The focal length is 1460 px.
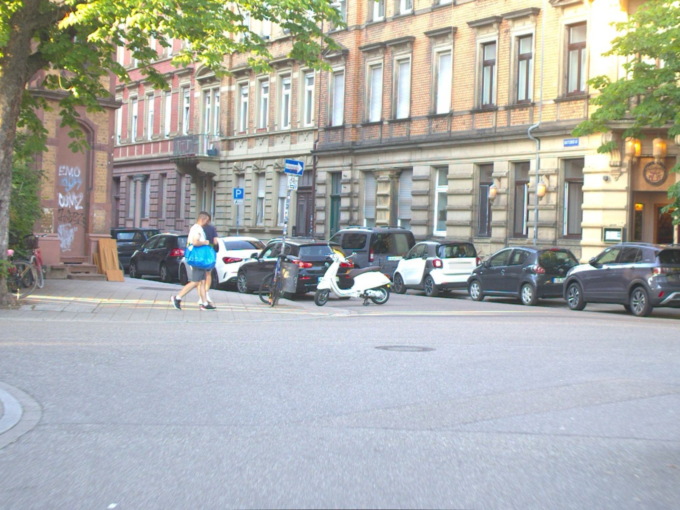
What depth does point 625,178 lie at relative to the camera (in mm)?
38100

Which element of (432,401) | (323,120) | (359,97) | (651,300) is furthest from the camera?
(323,120)

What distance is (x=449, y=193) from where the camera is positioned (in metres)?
47.1

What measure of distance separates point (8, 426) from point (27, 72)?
51.2 ft

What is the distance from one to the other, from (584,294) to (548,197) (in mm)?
8298

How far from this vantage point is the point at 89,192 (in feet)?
122

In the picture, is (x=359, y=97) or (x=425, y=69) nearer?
(x=425, y=69)

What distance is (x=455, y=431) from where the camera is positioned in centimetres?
1126

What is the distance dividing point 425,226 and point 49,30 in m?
23.8

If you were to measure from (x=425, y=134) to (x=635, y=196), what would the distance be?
11.5 metres

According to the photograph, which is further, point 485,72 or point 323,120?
point 323,120

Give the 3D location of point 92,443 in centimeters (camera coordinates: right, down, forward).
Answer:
(-176, 133, 1039)

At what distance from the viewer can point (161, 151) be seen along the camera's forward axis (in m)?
72.7

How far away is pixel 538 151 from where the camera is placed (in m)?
41.9

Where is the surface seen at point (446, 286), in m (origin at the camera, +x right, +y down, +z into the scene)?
(2.87, 0.85, 39.26)

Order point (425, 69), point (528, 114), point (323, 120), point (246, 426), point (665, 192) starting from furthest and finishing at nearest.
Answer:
point (323, 120)
point (425, 69)
point (528, 114)
point (665, 192)
point (246, 426)

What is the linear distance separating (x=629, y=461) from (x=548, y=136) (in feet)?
103

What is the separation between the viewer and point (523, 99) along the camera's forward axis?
4272 cm

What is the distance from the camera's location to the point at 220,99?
65746 millimetres

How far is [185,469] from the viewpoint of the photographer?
9.27 metres

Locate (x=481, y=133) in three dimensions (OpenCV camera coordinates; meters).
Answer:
(4.35, -3.72, 44.77)

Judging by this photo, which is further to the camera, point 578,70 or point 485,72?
point 485,72

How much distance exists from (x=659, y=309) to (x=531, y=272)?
576 centimetres
